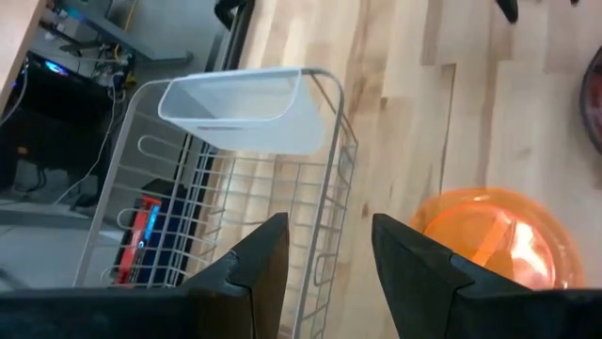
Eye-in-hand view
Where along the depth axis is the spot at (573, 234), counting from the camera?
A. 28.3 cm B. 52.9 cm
A
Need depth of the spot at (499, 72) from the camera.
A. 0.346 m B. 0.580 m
A
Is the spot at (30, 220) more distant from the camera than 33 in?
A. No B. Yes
B
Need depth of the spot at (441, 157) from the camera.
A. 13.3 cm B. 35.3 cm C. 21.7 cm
B
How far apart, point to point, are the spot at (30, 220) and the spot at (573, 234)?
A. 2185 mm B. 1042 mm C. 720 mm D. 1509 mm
A
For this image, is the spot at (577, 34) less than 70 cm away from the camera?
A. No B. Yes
B
